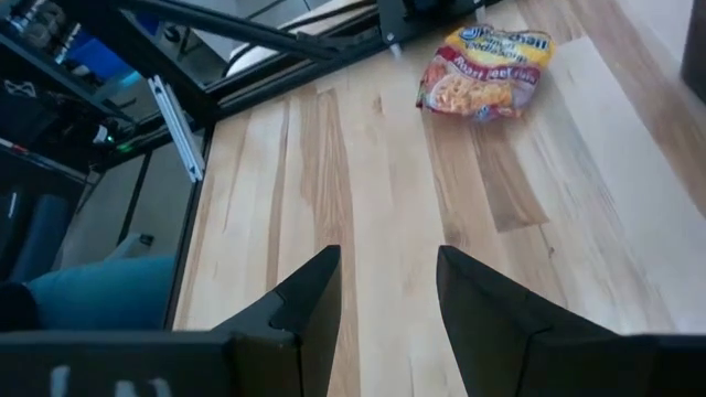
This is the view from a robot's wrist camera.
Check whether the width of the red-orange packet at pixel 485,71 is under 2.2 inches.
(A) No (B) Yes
A

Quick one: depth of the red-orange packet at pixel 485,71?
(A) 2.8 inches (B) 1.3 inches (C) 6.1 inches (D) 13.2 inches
D

